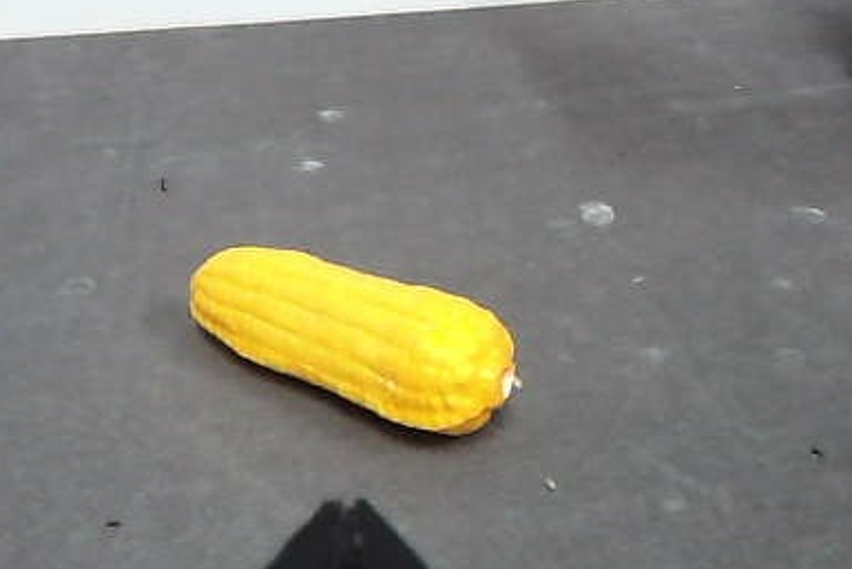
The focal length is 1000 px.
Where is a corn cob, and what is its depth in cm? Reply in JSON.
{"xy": [355, 335], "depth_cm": 32.1}
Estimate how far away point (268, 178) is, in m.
0.51
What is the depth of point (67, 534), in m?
0.30
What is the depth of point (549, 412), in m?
0.34
